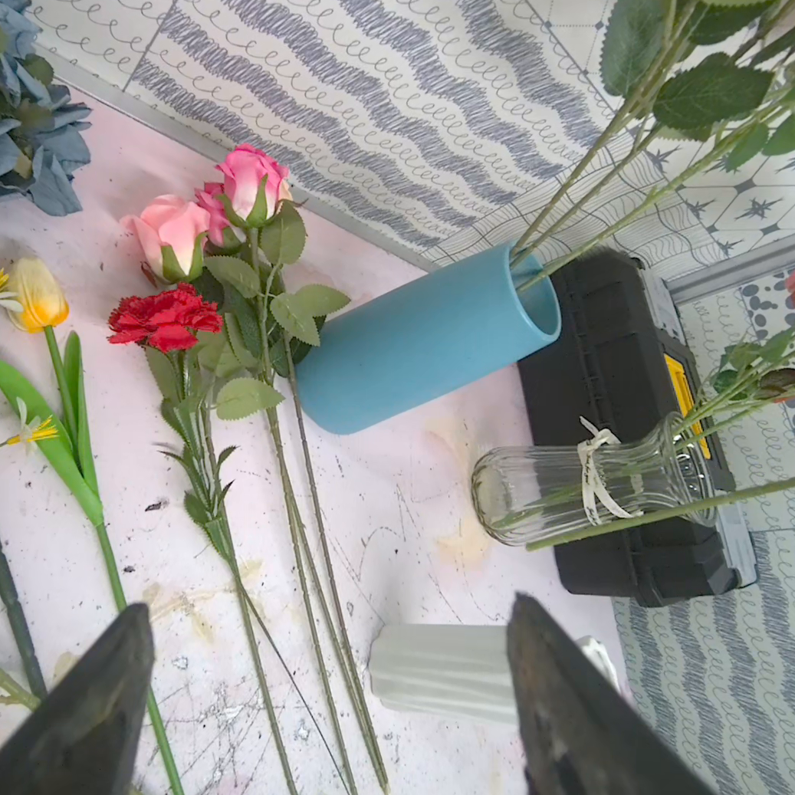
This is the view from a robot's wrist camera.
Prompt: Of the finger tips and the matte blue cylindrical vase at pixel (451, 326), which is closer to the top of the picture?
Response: the matte blue cylindrical vase at pixel (451, 326)

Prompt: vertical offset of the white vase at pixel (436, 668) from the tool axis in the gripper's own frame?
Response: down 11.3 in

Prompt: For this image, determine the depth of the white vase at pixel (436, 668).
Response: ~14.9 in

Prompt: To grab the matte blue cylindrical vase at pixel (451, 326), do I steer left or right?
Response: right

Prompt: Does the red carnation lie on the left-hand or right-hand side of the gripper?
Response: left

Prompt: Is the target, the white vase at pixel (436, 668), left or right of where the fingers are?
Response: right

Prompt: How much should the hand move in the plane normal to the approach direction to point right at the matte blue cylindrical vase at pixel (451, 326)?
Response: right 3.3 in, down 2.6 in

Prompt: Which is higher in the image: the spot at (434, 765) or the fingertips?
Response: the fingertips

